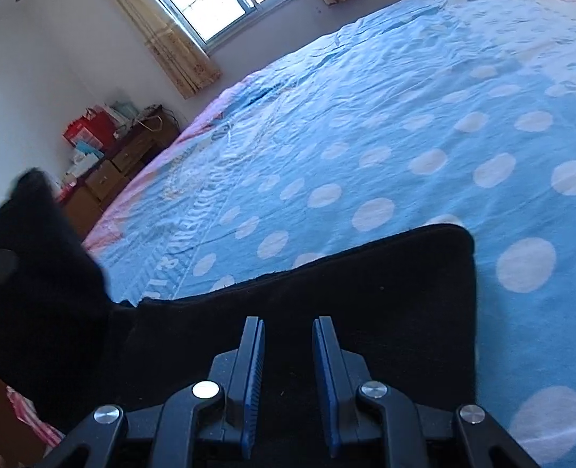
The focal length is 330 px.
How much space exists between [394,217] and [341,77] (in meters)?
0.412

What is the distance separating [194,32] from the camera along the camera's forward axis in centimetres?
216.7

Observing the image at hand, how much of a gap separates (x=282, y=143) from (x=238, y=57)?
7.232 ft

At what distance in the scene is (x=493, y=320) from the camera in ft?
0.393

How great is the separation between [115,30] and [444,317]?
10.109 ft

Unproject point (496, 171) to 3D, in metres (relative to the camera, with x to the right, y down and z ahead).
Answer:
(0.131, -0.040, 0.174)

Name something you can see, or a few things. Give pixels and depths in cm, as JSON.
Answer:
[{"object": "bed", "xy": [440, 132], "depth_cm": 24.3}, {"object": "black pants", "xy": [333, 301], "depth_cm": 15.8}]

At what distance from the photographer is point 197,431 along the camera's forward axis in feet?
0.207

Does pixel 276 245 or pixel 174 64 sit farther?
pixel 174 64

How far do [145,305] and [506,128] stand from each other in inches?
12.54

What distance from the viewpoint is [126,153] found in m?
2.169

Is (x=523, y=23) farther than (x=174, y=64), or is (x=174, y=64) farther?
(x=174, y=64)

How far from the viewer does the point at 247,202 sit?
1.211ft

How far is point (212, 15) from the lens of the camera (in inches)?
82.88

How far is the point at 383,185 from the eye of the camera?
24.0cm

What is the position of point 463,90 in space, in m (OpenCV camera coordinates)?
(0.175, -0.145, 0.272)

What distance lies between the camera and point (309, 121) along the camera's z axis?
1.489ft

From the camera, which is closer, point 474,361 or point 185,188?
point 474,361
